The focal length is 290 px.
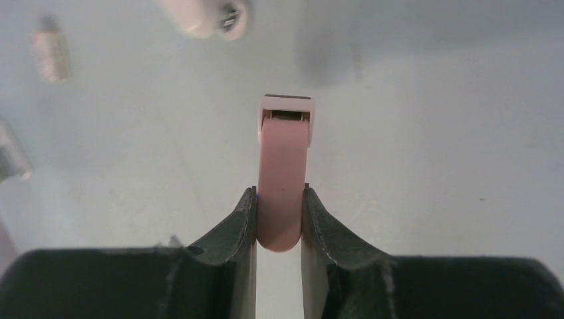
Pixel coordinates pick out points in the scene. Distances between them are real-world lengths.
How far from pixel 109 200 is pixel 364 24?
40.6 cm

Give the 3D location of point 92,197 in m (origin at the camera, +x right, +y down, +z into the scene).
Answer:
(-0.289, 0.056, 0.428)

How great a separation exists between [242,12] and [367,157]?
5.72 inches

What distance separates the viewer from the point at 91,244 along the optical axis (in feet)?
1.61

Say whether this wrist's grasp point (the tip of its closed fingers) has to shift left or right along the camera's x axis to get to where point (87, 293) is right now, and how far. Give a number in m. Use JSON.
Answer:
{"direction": "left", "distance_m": 0.019}

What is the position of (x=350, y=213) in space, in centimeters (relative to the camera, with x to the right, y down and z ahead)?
(5.4, 4.5, 23.8)

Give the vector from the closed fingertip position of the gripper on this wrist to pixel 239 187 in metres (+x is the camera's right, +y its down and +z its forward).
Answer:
(-0.044, 0.010, 0.136)

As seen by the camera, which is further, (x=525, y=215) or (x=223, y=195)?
(x=223, y=195)

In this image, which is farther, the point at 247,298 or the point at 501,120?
the point at 501,120

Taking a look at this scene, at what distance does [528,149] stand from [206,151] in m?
0.25

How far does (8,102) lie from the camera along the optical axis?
0.45m

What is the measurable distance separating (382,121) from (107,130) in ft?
1.07

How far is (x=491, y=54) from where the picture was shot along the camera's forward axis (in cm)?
16.1

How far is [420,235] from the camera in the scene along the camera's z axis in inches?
8.53

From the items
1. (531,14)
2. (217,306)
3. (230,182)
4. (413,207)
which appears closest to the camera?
(217,306)

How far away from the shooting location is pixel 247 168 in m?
0.27

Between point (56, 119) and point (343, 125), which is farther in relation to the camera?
point (56, 119)

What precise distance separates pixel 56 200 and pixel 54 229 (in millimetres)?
89

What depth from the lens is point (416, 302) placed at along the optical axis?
0.03 metres

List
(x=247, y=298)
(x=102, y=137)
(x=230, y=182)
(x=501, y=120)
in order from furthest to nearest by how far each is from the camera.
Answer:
(x=102, y=137) > (x=230, y=182) > (x=501, y=120) > (x=247, y=298)

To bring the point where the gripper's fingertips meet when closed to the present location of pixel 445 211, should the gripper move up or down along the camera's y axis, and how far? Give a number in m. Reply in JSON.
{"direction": "down", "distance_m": 0.020}

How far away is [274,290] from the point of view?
31.4 centimetres

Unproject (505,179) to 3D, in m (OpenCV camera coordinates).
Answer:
(0.139, 0.012, 0.178)

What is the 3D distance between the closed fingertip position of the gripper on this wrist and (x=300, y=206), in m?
0.02

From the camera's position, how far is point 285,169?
132 millimetres

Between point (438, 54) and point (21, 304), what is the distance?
20.3cm

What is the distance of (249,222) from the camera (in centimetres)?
9.6
